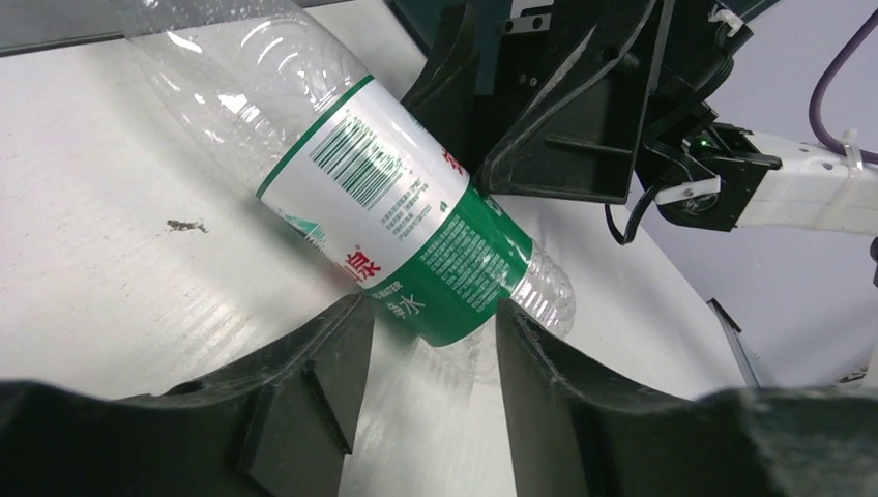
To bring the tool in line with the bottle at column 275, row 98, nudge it left.
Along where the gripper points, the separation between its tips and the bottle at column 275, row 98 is 2 in.
